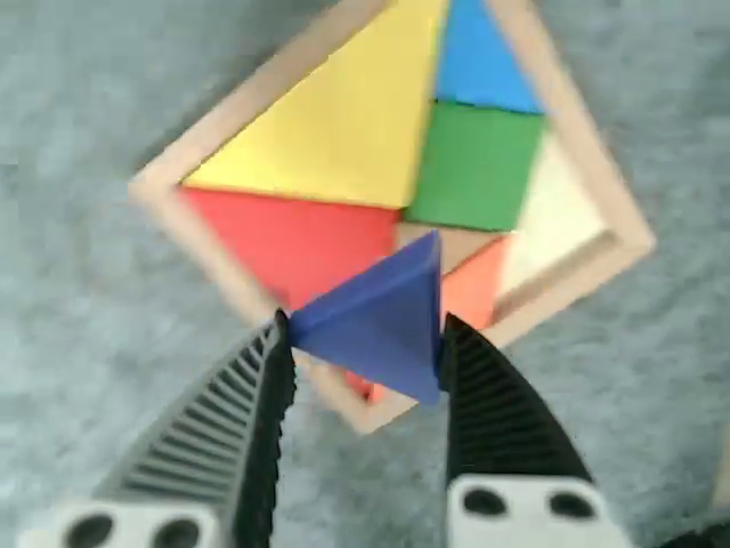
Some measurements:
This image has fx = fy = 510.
**If this photo were flipped left-to-right, on which side would the blue triangle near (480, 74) appear, right or left?**
left

**Ignoring the half of the frame that the blue triangle is in, which half remains to look at, left or right?**
left

**Placing a thin print of this photo face down on a lightbox and looking down through the paper, which side would the green square appear on: left or right?**
left

**With y pointing up, when moving the mouse from the blue triangle to the green square, is the vertical offset negative or positive?**
negative

